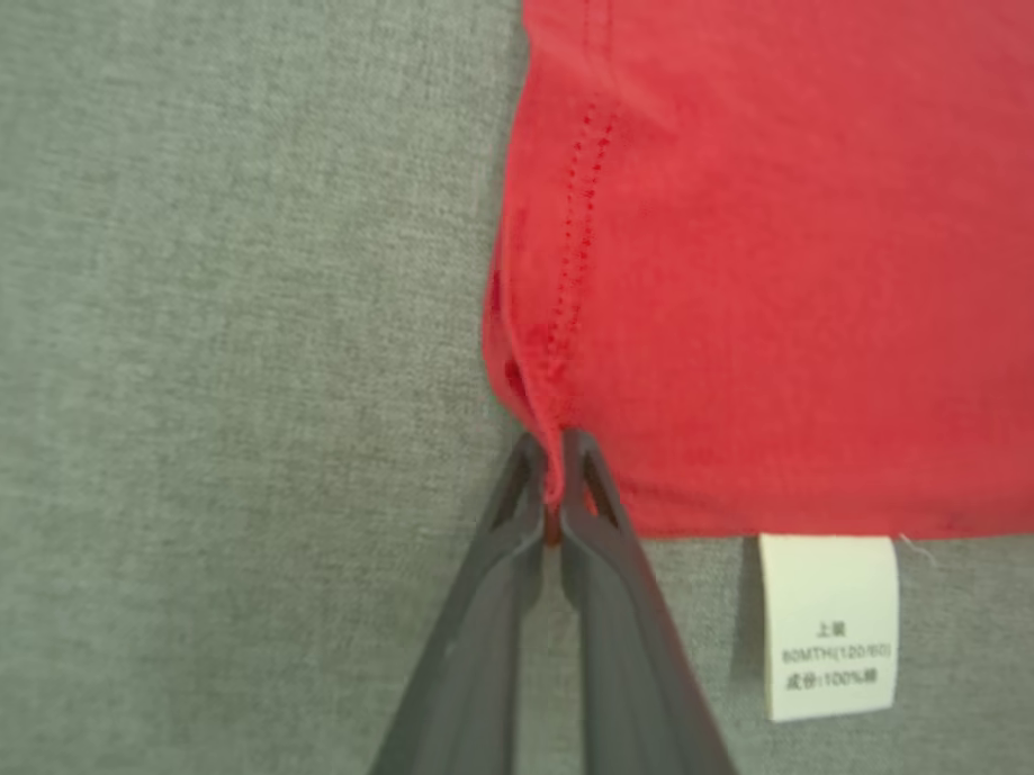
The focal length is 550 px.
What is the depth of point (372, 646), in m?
0.083
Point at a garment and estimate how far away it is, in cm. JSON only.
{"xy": [880, 282], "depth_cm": 10.8}
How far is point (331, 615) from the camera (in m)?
0.082
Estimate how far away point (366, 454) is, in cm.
8.6
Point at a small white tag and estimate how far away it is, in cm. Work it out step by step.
Location: (830, 575)
Edge pixels: (828, 536), (835, 715)
Size in pixels = √((835 − 828)² + (715 − 536)²) = 179 px
Real size ≈ 3.1 cm
Distance from the camera = focal length × real size ÷ size in pixels = 550 × 3.1 ÷ 179 = 9.5 cm
